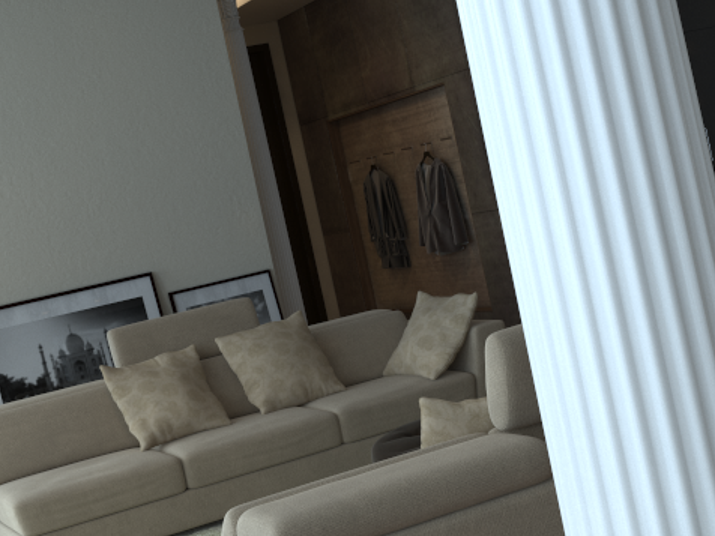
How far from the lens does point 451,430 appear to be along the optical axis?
3.59 meters

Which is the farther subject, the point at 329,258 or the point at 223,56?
the point at 329,258

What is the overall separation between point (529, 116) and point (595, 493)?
0.97 feet

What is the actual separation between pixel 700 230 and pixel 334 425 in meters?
5.30

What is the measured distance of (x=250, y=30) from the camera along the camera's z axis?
38.5 ft

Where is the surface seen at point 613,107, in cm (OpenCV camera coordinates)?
(19, -12, 102)

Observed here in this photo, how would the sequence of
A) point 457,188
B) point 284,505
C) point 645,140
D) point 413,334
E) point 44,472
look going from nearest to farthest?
1. point 645,140
2. point 284,505
3. point 44,472
4. point 413,334
5. point 457,188

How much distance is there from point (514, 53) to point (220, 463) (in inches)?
202

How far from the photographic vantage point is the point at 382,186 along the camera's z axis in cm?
1088

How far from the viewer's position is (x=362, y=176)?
11.3 meters

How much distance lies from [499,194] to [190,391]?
5408 mm

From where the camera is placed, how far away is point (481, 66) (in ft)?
3.51

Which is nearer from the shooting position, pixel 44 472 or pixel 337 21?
pixel 44 472

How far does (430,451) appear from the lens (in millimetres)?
3446

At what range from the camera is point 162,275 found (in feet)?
27.0

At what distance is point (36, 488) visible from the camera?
18.9 feet

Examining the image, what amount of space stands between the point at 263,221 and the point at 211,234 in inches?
14.7

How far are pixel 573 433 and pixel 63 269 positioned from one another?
7149mm

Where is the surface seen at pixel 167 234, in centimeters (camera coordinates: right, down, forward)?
(-119, -21, 825)

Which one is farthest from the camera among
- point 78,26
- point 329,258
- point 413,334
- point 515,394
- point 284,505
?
point 329,258

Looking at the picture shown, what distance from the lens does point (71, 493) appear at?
18.7 ft

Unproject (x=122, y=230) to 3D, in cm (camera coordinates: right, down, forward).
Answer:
(-145, -23, 812)

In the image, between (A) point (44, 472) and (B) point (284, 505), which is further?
(A) point (44, 472)
